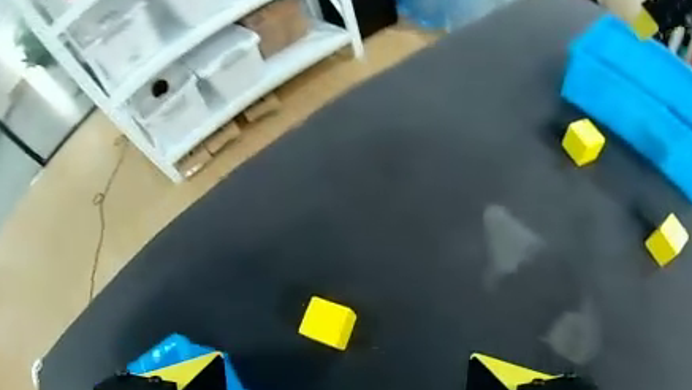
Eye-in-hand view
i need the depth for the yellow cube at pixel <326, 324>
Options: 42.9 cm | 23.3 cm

23.3 cm

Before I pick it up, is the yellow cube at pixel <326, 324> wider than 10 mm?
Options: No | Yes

Yes

